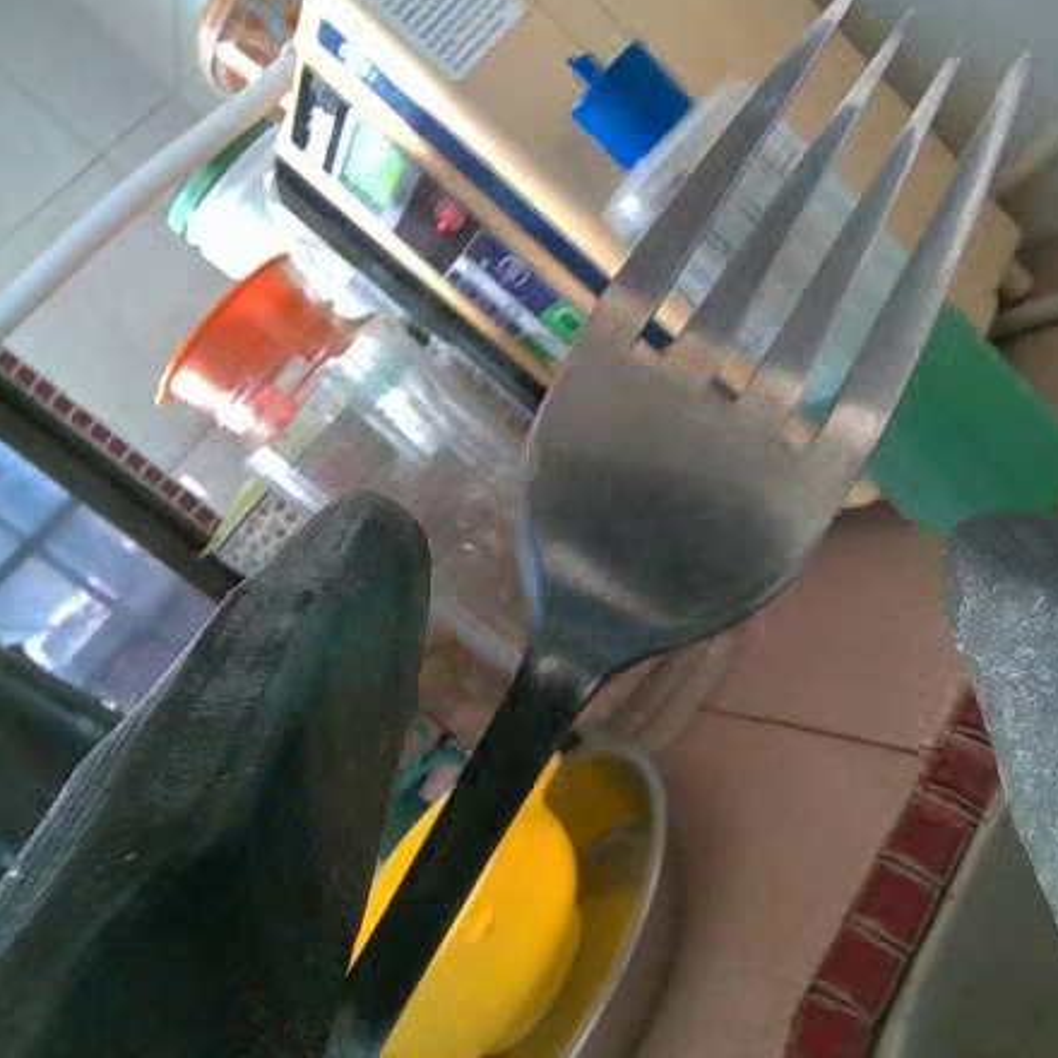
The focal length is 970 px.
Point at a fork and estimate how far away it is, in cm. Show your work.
Position in the image: (684, 491)
Opposite edges: (528, 474), (761, 604)
Span in the image = √((761 − 528)² + (604 − 474)²) = 267 px
Actual span ≈ 3.1 cm
Distance from the camera = focal length × actual span ÷ span in the image = 970 × 3.1 ÷ 267 = 11.3 cm
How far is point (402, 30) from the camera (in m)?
0.310
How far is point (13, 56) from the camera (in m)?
0.858
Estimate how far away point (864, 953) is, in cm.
25.7
